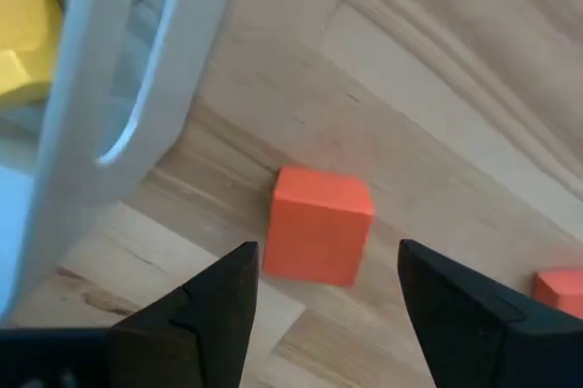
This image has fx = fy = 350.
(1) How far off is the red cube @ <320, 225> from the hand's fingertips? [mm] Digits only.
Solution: 10
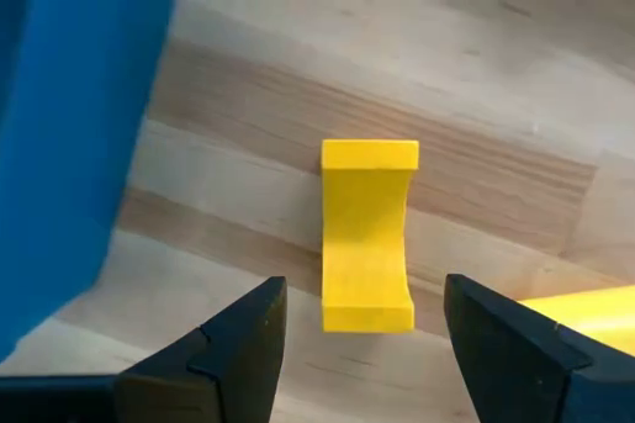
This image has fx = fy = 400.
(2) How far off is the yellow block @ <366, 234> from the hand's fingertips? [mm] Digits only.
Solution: 38
